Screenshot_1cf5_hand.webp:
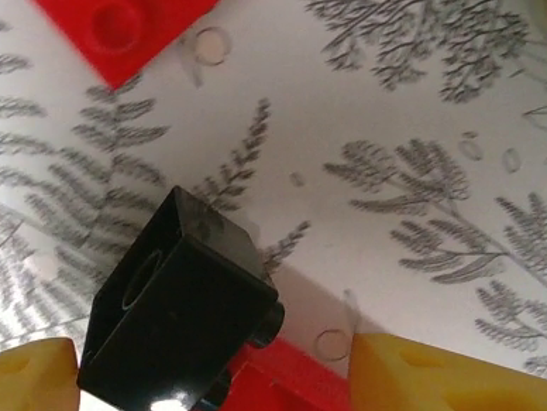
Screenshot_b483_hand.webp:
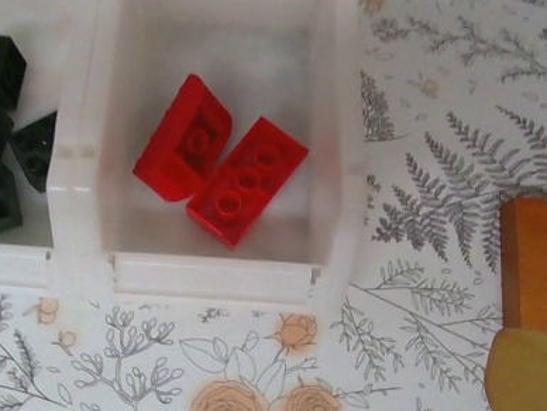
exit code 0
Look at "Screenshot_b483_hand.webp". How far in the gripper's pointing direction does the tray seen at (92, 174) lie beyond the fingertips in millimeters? 133 mm forward.
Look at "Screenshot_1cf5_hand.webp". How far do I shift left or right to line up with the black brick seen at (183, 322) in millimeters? Something like 5 mm to the left.
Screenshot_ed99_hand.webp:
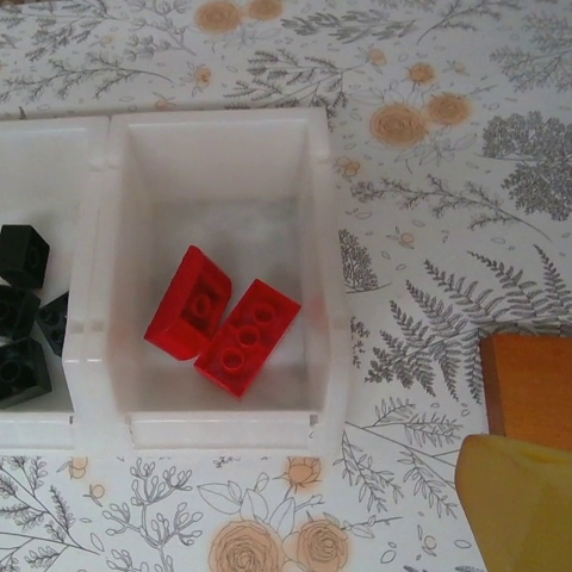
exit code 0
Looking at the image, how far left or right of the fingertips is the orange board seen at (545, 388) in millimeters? Maybe 177 mm to the right.
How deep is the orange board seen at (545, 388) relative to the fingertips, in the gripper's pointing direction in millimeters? 133 mm ahead.
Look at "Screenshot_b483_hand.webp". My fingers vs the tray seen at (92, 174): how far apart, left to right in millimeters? For the tray seen at (92, 174): 48 mm to the left.
